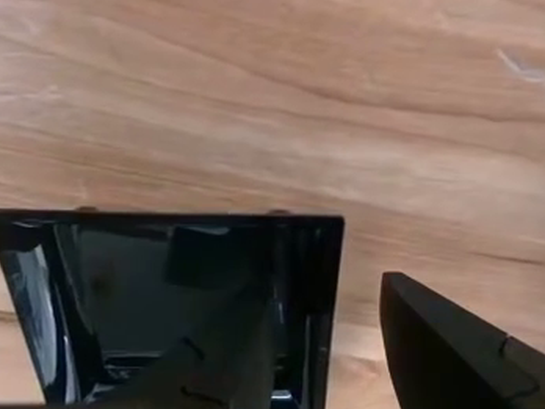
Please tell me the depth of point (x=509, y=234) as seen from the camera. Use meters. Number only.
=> 0.105
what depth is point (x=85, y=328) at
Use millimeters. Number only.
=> 113
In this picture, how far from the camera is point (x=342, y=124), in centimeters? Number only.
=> 9.3
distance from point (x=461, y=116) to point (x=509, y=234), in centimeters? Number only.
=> 3.0
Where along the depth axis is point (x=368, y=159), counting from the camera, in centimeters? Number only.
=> 9.6
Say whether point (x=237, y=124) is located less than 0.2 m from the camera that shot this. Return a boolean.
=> true
